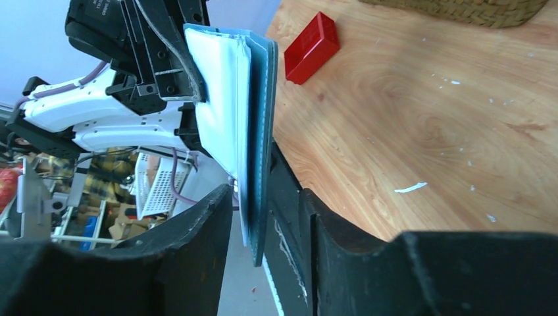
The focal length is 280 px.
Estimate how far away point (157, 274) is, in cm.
5.9
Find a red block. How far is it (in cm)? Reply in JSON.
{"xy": [314, 46], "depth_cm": 41.7}
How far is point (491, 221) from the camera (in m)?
0.211
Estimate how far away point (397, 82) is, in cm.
31.8
